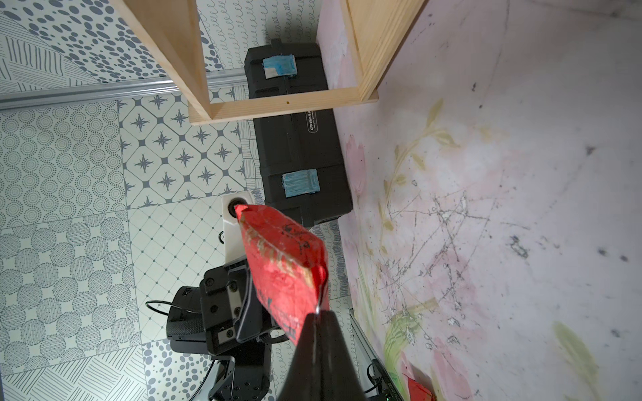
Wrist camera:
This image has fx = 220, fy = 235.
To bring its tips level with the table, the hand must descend 13 cm.
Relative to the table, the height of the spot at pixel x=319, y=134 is 4 cm.
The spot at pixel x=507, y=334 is 0 cm above the table.
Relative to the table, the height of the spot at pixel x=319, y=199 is 7 cm.
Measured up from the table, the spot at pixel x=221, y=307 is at 21 cm.
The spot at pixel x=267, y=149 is 16 cm above the table.
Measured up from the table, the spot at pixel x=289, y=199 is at 13 cm.
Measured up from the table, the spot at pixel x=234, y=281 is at 19 cm.
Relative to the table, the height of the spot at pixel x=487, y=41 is 0 cm.
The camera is 13 cm above the table.
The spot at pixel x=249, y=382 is 22 cm above the table.
